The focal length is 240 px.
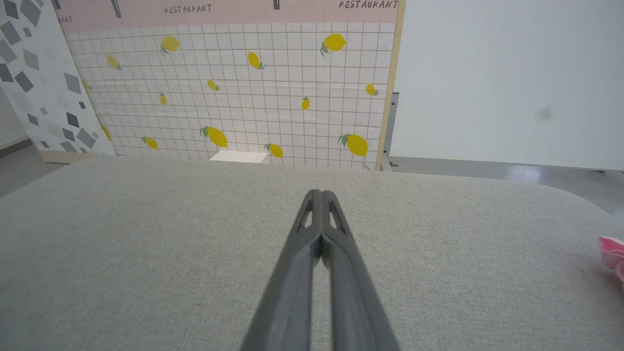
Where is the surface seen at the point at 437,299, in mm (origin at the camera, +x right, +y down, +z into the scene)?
(117, 118, 224)

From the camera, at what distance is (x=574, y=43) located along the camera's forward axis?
79.2 cm

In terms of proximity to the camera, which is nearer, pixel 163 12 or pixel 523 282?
pixel 523 282

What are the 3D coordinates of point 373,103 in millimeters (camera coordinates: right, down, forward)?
(213, -252, 853)

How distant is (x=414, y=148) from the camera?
3.565 ft

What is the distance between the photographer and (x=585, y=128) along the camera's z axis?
92.1 centimetres

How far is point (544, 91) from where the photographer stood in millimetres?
886

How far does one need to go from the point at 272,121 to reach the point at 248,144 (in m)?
0.155

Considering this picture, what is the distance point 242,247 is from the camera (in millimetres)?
283

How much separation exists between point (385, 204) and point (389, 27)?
2.101ft

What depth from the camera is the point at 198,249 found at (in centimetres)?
28.0

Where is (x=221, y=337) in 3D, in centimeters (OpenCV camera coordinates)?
(-7.8, 13.9, 20.2)

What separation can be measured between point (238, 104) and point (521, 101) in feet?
3.611

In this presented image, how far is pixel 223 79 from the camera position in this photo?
89.5cm

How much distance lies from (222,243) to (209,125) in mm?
834

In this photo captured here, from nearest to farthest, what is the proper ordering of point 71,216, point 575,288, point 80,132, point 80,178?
1. point 575,288
2. point 71,216
3. point 80,178
4. point 80,132

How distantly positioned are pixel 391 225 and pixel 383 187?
9.8cm

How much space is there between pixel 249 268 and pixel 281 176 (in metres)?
0.200

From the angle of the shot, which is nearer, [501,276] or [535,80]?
[501,276]

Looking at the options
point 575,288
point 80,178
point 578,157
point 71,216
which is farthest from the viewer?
point 578,157

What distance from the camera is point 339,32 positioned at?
76.5 cm

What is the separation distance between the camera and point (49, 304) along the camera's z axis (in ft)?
0.733

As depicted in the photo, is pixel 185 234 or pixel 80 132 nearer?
pixel 185 234
